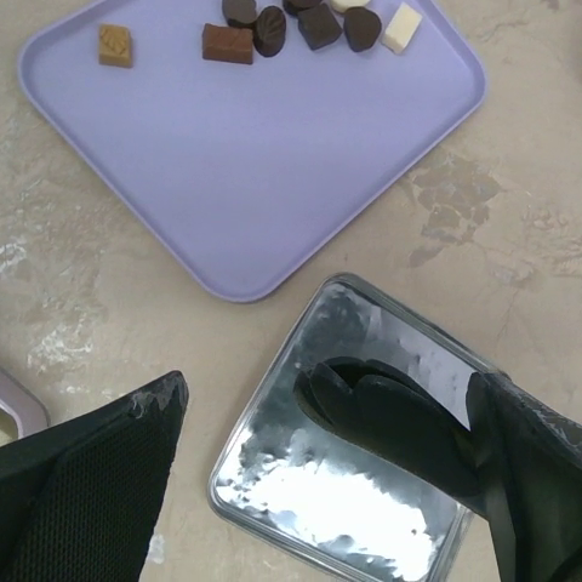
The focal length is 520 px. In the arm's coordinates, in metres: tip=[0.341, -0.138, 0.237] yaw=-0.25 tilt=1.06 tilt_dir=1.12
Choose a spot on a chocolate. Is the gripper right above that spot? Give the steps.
Chocolate: pixel (358, 39)
Where the gripper would land: (238, 392)
Error right in the picture ≈ 0.076 m
Error up in the picture ≈ 0.273 m
Picture right, in the arm's axes = (cos(yaw), sin(yaw)) = (cos(-0.25), sin(-0.25)) = (0.969, -0.247)
Picture up, in the arm's axes = (-sin(yaw), cos(yaw)) = (0.247, 0.969)
Move = error right · picture right + error up · picture up = 0.076 · (0.969, -0.247) + 0.273 · (0.247, 0.969) = (0.141, 0.246) m
New position = tip + move = (0.341, -0.138) + (0.141, 0.246) = (0.482, 0.108) m
Distance to move = √(0.141² + 0.246²) = 0.284 m
Lined up (within 0.02 m)? 0.284 ≥ 0.02, so no
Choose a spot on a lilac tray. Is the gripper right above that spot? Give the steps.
Lilac tray: pixel (247, 154)
Where the gripper would land: (238, 392)
Error right in the picture ≈ -0.002 m
Error up in the picture ≈ 0.170 m
Picture right, in the arm's axes = (cos(yaw), sin(yaw)) = (cos(-0.25), sin(-0.25)) = (0.969, -0.247)
Picture up, in the arm's axes = (-sin(yaw), cos(yaw)) = (0.247, 0.969)
Move = error right · picture right + error up · picture up = -0.002 · (0.969, -0.247) + 0.170 · (0.247, 0.969) = (0.040, 0.165) m
New position = tip + move = (0.341, -0.138) + (0.040, 0.165) = (0.381, 0.027) m
Distance to move = √(0.040² + 0.165²) = 0.170 m
Lined up (within 0.02 m)? 0.170 ≥ 0.02, so no
